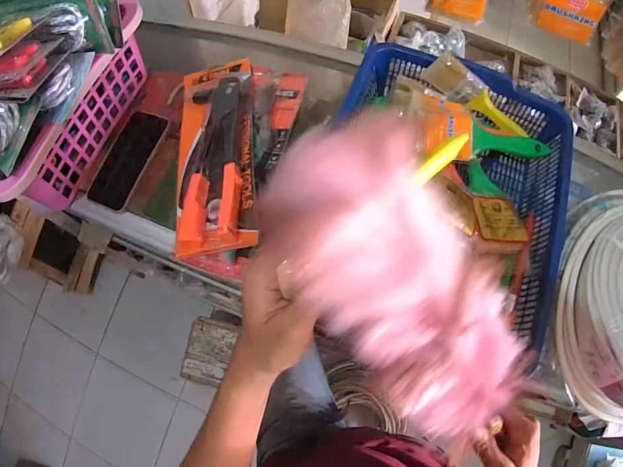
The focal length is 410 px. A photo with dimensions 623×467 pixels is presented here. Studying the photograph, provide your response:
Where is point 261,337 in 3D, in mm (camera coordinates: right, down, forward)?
(-32, 65, 253)

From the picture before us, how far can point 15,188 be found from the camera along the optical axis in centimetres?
37.4

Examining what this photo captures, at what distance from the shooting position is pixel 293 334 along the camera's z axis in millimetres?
243

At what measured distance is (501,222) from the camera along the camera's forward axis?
41.5 cm

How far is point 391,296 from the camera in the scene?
8.06 inches

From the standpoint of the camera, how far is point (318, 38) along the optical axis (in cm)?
74.0

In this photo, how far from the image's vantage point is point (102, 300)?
150.7 centimetres

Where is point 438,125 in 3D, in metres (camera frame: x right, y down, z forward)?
(0.133, -0.116, 0.411)

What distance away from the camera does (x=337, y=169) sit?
192 mm

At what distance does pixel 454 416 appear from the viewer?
0.244m

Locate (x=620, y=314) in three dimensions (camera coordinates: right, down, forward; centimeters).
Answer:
(29.3, 7.6, 30.5)

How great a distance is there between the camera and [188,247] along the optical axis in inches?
17.10
